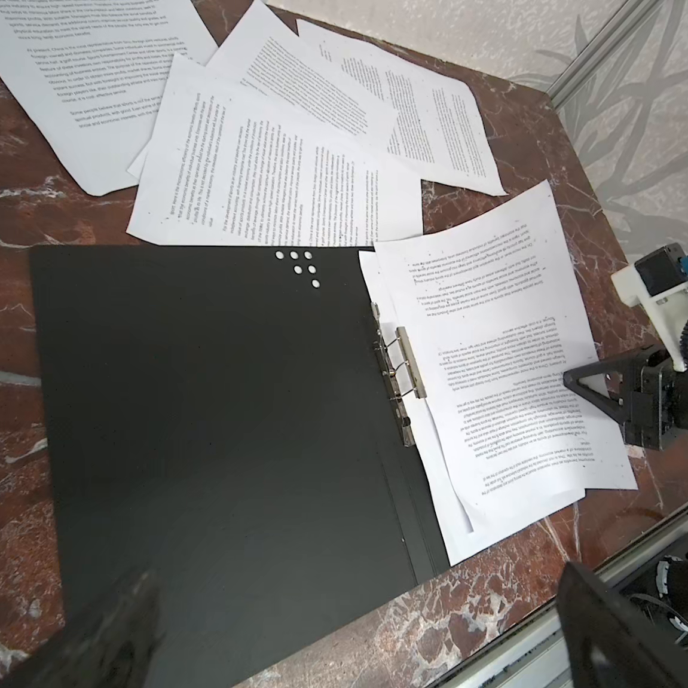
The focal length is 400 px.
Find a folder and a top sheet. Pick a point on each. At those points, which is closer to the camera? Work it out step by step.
Folder: pixel (220, 403), depth: about 31.3 cm
Top sheet: pixel (500, 347), depth: about 42.7 cm
Depths: 31.3 < 42.7
Answer: folder
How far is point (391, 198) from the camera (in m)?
0.482
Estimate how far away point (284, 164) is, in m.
0.425
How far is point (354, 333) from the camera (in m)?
0.392
